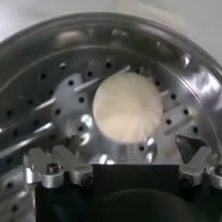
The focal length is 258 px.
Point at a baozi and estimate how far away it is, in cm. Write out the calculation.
Location: (128, 109)
Opposite edges: (96, 91), (161, 124)
Span in the image = √((161 - 96)² + (124 - 91)²) = 73 px
Real span ≈ 7.4 cm
Distance from the camera = focal length · real span / span in the image = 258 · 7.4 / 73 = 26.2 cm
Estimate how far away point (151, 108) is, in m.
0.257
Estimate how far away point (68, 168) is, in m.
0.150
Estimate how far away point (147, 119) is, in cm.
25.5
